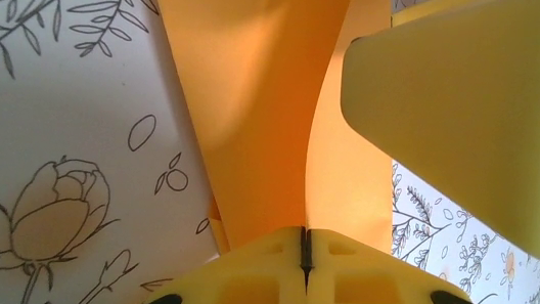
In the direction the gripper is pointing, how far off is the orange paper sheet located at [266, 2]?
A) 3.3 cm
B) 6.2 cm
A
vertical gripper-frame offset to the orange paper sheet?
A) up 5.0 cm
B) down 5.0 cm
A
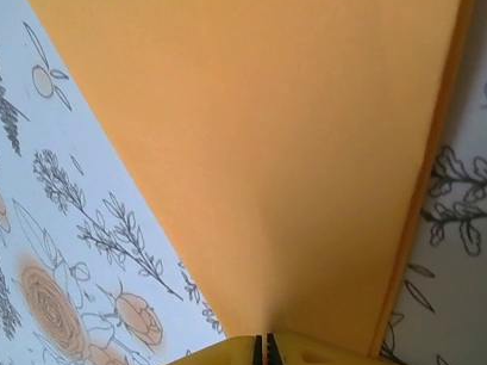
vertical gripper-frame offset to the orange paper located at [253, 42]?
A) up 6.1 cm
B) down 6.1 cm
A
